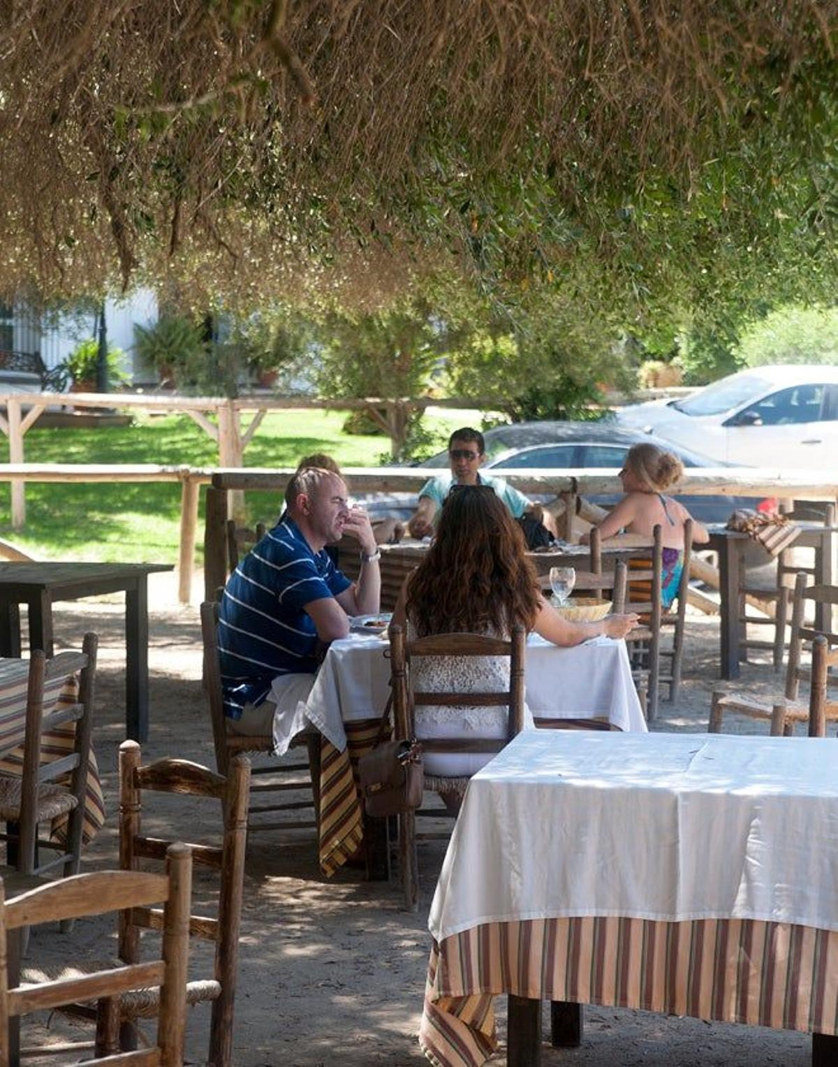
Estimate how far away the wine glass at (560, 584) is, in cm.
1030.1
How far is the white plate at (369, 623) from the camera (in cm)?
1017.0
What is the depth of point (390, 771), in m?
8.36
